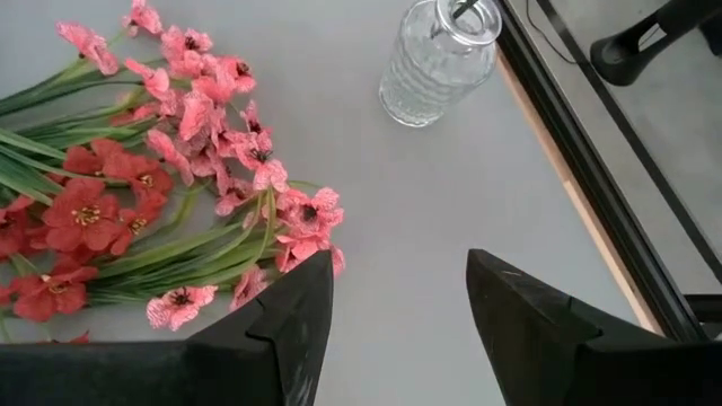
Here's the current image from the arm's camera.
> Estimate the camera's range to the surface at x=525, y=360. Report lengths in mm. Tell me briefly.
The estimated depth of the surface at x=525, y=360 from the camera is 73 mm.
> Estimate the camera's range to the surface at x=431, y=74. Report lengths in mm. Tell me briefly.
The estimated depth of the surface at x=431, y=74 from the camera is 248 mm.
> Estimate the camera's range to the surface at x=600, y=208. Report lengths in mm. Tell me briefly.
The estimated depth of the surface at x=600, y=208 from the camera is 339 mm.
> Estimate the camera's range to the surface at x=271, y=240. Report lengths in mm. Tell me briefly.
The estimated depth of the surface at x=271, y=240 from the camera is 227 mm.
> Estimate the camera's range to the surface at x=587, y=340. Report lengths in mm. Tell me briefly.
The estimated depth of the surface at x=587, y=340 from the camera is 58 mm.
